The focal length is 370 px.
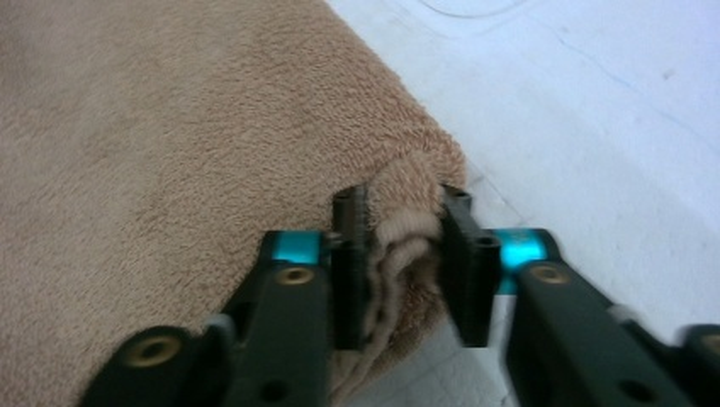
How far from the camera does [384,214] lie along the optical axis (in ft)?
0.307

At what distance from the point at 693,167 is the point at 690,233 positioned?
0.021 meters

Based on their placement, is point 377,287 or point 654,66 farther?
point 654,66

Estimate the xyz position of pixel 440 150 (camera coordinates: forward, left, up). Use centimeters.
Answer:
(10.3, -2.3, 1.5)

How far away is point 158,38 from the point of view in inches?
6.44

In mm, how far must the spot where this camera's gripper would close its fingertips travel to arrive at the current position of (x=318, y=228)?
22

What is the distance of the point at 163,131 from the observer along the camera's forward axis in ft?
0.462

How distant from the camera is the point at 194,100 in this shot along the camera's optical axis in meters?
0.143

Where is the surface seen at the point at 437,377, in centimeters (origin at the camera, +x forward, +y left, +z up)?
(9.7, -2.1, -4.6)

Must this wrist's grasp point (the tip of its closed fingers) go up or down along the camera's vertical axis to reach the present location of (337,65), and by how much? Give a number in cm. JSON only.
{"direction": "up", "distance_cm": 5.4}

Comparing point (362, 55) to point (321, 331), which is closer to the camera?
point (321, 331)

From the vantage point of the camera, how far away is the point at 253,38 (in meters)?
0.145

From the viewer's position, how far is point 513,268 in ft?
0.239

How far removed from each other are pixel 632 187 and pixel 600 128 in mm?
22

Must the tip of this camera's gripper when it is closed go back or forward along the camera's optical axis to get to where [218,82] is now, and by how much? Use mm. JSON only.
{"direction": "forward", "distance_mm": 30}

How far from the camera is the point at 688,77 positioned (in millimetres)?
117

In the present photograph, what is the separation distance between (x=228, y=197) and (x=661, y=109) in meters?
0.138

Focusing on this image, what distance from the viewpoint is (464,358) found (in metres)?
0.094

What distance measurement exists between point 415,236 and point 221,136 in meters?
0.080

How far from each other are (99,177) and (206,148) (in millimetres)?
46

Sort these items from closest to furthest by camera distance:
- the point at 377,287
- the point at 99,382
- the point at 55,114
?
the point at 99,382 < the point at 377,287 < the point at 55,114

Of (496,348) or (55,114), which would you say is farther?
(55,114)

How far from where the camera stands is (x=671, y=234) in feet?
0.328

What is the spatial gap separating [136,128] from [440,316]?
13.6cm

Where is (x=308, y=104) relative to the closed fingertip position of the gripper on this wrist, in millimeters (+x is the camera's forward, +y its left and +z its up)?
(12, 26, 40)

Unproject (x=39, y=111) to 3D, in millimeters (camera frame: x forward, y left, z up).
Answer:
(165, 144, 41)

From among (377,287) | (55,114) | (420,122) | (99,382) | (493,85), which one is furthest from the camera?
(55,114)
